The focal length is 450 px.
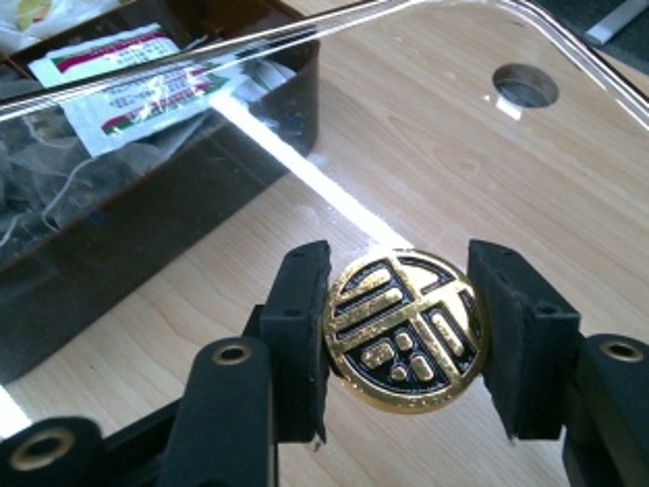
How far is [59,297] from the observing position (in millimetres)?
199

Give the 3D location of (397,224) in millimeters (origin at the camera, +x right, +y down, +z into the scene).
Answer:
(42, -11, 258)

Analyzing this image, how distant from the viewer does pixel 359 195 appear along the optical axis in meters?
0.27

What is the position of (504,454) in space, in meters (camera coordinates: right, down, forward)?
(0.081, 0.094, 0.194)

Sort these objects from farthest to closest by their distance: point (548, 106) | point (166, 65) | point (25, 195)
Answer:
point (548, 106)
point (166, 65)
point (25, 195)

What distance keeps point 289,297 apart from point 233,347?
1.3 centimetres

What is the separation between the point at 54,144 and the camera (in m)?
0.21

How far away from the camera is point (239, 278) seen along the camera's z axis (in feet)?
0.79

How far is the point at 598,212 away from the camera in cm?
26.3

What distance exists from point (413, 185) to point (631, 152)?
0.16 metres

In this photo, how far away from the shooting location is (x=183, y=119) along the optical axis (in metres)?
0.22

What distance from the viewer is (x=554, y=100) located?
0.31 meters

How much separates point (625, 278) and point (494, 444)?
0.12 m

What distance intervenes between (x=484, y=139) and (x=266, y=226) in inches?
6.13

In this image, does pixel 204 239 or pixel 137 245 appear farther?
pixel 204 239

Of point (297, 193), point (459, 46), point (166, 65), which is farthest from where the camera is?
point (459, 46)

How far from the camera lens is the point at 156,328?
0.23 m

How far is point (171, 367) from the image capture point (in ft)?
0.70

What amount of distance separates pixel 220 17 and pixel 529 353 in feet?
1.01

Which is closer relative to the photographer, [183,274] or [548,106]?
[183,274]

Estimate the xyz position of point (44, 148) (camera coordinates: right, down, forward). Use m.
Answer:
(-0.125, -0.043, 0.211)

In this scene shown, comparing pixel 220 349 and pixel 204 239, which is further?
pixel 204 239

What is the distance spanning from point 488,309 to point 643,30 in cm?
182.1
